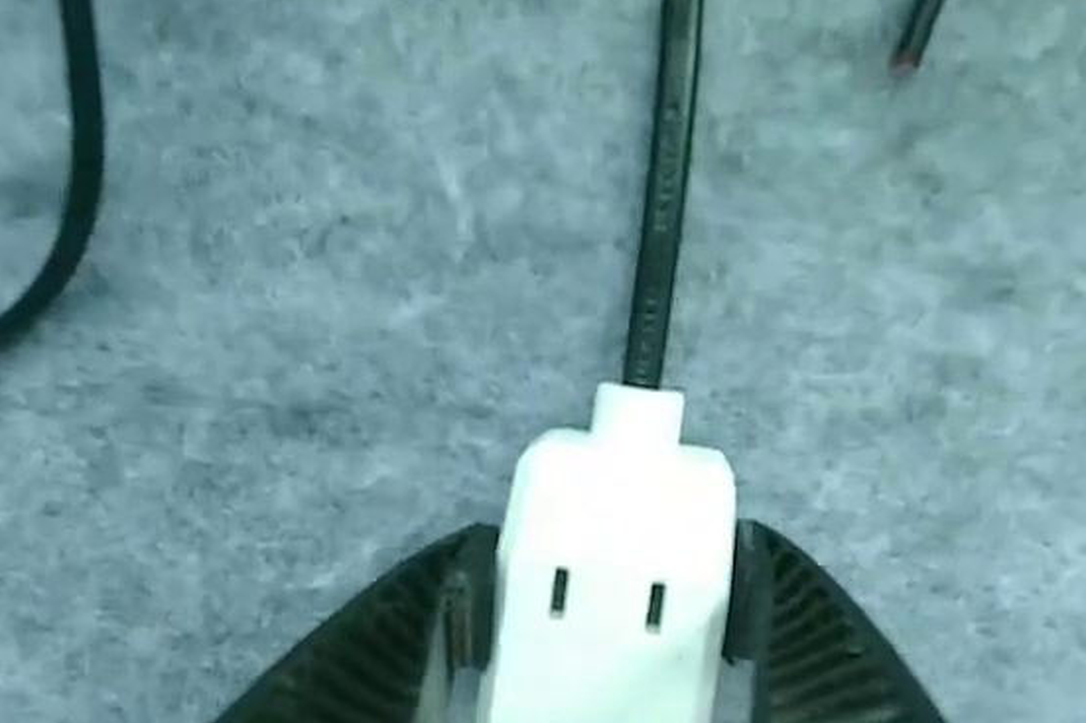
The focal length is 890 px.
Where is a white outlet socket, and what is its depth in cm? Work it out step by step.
Location: (604, 710)
Edge pixels: (497, 594), (724, 625)
Span in the image = √((724 − 497)² + (625 − 594)²) = 229 px
Actual span ≈ 3.0 cm
Distance from the camera = focal length × actual span ÷ span in the image = 890 × 3.0 ÷ 229 = 11.7 cm
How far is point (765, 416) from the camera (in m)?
0.12
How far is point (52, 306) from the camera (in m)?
0.13
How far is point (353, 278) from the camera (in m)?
0.13
